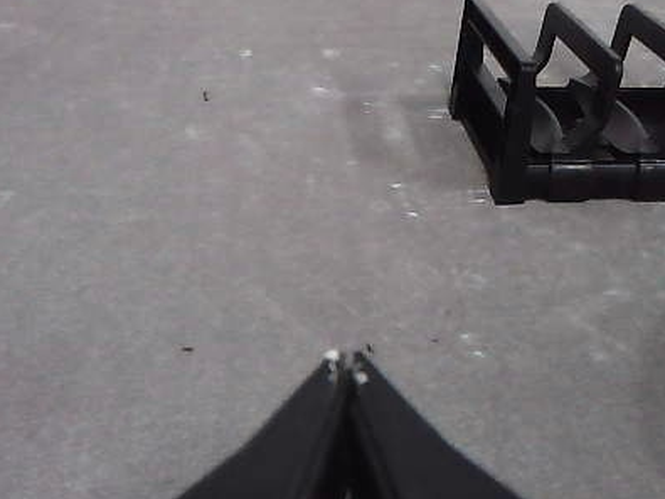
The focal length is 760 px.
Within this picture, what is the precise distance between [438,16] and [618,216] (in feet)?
1.056

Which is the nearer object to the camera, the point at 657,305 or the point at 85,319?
the point at 85,319

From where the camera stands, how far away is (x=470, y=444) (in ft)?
0.905

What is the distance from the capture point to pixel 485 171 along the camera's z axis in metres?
0.440

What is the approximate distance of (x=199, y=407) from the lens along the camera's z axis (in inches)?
11.17

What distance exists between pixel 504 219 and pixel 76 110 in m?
0.269

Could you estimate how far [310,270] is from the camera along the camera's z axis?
0.355 m

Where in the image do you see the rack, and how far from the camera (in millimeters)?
(603,115), 398 millimeters

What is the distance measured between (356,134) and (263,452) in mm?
388

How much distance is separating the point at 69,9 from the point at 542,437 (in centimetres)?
52.6

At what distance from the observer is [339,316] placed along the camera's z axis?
0.329 metres

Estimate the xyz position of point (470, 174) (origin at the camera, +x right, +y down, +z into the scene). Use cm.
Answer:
(7.9, -4.3, 43.7)

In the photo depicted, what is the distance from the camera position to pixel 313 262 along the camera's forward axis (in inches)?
14.16

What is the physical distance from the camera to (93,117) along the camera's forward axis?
469 millimetres

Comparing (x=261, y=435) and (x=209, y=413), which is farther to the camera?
(x=209, y=413)

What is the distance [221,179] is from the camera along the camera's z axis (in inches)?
16.38

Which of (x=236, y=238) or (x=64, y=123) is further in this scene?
(x=64, y=123)

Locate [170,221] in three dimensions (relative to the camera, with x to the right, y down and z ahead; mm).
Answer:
(-80, -14, 381)
